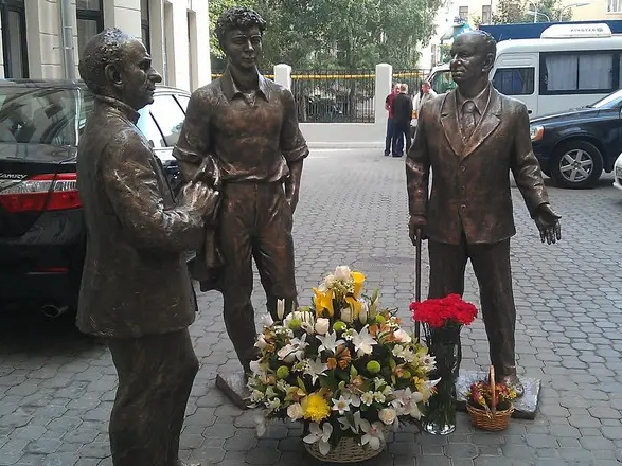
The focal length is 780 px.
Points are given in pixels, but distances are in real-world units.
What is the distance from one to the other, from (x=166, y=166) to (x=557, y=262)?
416cm

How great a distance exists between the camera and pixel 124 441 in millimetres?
2908

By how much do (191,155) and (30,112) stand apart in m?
2.27

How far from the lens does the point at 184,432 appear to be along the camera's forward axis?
395 centimetres

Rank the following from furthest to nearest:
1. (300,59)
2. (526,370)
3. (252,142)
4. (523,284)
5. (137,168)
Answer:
(300,59)
(523,284)
(526,370)
(252,142)
(137,168)

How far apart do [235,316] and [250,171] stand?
792 millimetres

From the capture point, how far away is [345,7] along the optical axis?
99.0 feet

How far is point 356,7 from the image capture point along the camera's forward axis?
30376mm

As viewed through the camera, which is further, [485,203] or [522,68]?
[522,68]

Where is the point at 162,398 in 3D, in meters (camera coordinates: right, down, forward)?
(-0.56, 0.63, 2.94)

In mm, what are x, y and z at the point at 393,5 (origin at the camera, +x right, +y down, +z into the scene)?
(3306, -9091, 31080)

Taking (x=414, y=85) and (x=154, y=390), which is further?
(x=414, y=85)

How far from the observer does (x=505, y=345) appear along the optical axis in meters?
4.19

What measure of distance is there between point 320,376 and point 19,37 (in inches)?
372

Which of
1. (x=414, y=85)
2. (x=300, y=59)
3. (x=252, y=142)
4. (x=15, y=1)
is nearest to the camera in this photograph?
(x=252, y=142)

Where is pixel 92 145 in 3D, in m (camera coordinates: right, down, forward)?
(-0.74, -0.30, 2.63)

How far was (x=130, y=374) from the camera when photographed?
287 cm

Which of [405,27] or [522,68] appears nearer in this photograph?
[522,68]

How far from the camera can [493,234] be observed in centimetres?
395

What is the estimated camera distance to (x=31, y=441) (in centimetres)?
385

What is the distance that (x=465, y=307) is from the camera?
12.5 ft

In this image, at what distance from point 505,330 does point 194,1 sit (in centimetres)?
1726

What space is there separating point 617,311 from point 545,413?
2244mm
